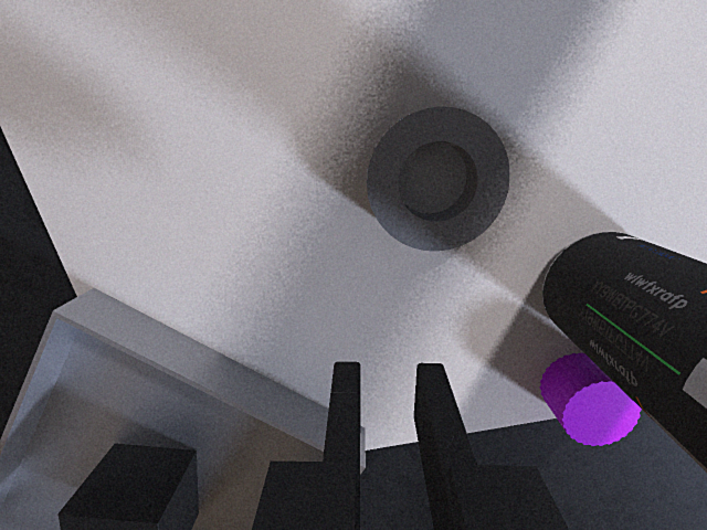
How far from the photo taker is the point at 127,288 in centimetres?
20.4

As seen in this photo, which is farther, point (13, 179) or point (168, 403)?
point (168, 403)

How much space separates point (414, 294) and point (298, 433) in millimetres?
86

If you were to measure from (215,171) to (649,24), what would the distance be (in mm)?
189

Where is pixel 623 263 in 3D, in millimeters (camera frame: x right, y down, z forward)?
(101, -1, 154)

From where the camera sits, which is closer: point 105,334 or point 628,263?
point 628,263

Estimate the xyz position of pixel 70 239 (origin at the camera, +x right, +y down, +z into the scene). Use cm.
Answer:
(-13.5, -1.2, 19.7)

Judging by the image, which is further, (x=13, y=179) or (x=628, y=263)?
(x=13, y=179)

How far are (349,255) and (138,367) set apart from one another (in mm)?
124

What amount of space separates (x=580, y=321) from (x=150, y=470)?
21.6 cm

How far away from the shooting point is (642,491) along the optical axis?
0.24 m

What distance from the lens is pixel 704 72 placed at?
170 mm

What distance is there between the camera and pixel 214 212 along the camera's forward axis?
0.19 m

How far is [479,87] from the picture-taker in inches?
6.82

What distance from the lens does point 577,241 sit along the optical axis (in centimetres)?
18.7

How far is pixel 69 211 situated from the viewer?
19.3 centimetres

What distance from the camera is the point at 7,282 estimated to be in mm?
206
